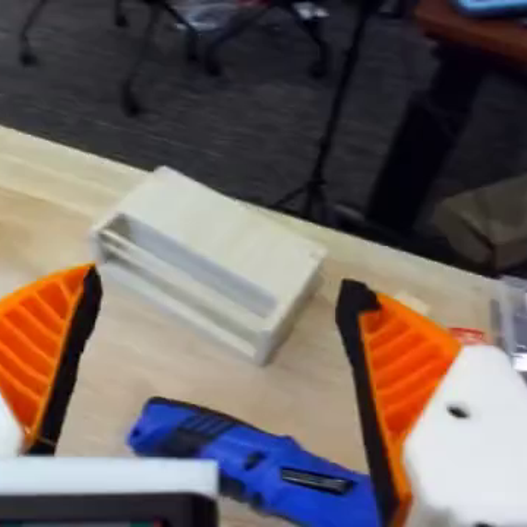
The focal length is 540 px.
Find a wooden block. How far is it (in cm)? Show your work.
Position in the image: (211, 261)
Edges: (172, 314), (236, 200)
Size in the image = √((236 - 172)² + (314 - 200)²) = 131 px
True size ≈ 12.2 cm
Depth = focal length · true size / size in the image = 540 · 12.2 / 131 = 50.3 cm
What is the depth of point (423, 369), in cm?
14.3
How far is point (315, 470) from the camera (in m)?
0.364
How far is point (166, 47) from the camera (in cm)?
243.4
